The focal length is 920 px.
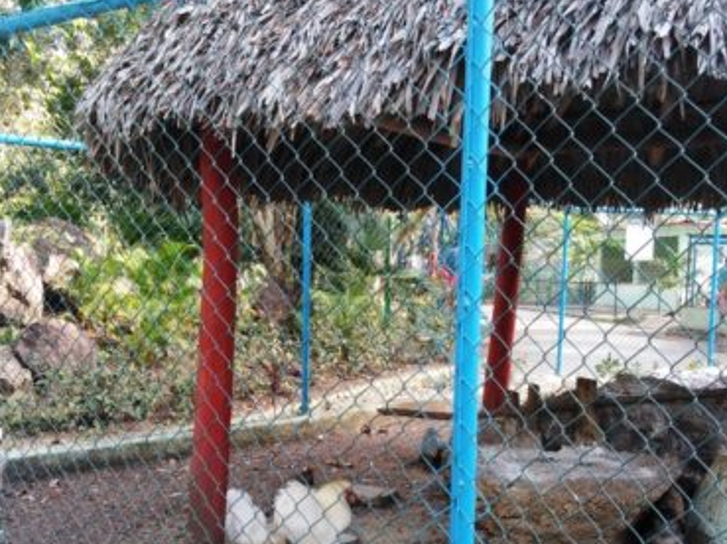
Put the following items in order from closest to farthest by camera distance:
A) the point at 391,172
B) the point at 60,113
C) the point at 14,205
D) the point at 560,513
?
the point at 560,513, the point at 391,172, the point at 14,205, the point at 60,113

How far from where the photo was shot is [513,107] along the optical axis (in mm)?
3006

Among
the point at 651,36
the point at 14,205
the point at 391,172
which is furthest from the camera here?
the point at 14,205

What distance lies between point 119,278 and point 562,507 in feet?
20.4

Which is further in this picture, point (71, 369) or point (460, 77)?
point (71, 369)

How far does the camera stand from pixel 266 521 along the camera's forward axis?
14.3ft

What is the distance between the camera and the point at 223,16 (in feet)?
12.4

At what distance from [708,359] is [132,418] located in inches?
256

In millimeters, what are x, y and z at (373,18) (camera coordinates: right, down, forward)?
(29, -851, 3215)

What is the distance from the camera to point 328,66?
3.22 meters

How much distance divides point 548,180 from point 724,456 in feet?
7.68

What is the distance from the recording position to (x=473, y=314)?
6.20ft

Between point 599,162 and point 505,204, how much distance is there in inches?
22.6

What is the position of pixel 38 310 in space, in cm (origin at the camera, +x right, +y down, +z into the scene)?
(-328, 38, 908)

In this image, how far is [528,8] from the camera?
3.12 m

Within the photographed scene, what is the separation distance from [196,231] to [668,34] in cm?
639

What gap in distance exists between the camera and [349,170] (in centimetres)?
498

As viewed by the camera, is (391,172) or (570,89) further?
(391,172)

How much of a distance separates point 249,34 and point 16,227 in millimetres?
5926

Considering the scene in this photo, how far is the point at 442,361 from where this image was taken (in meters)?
10.4

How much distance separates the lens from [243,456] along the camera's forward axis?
6.11 metres

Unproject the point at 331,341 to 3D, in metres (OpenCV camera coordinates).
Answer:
(-0.33, 0.73, 9.50)

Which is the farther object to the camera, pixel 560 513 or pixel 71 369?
pixel 71 369
